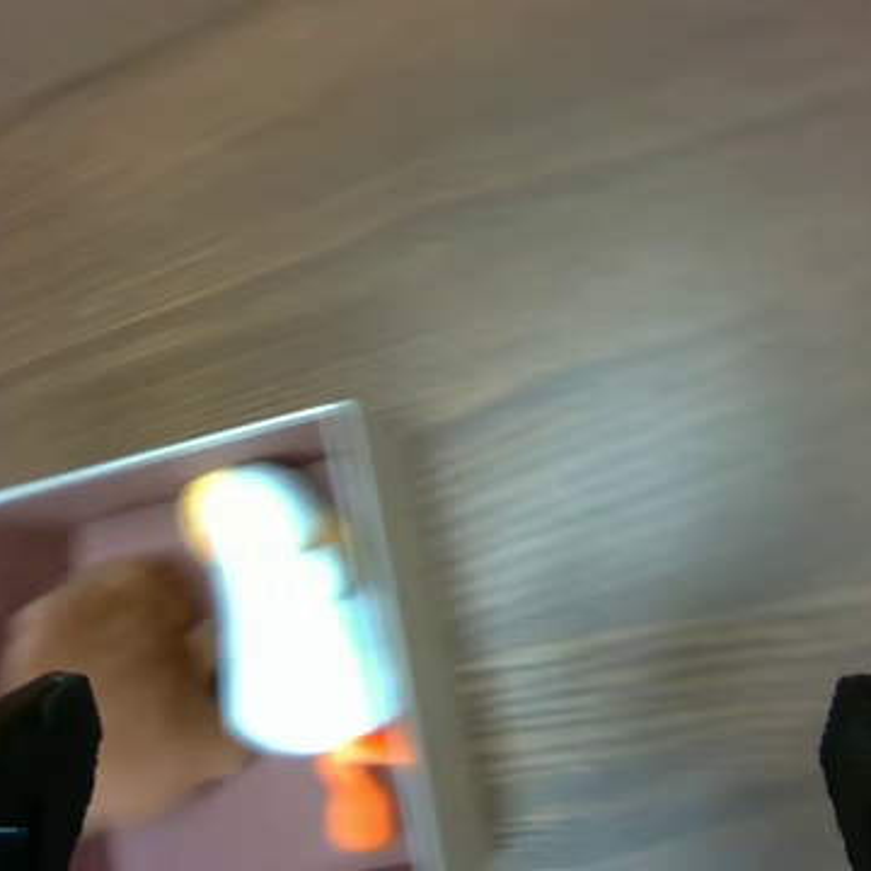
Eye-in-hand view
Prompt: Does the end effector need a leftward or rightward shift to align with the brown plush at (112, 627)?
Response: left

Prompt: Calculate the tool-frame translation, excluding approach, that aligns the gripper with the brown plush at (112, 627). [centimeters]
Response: left 14.1 / down 13.8

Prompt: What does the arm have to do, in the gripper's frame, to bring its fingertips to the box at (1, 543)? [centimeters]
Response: left 20.7 / down 12.5 / forward 23.3

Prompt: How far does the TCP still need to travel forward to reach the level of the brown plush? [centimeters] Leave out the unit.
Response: 19.0

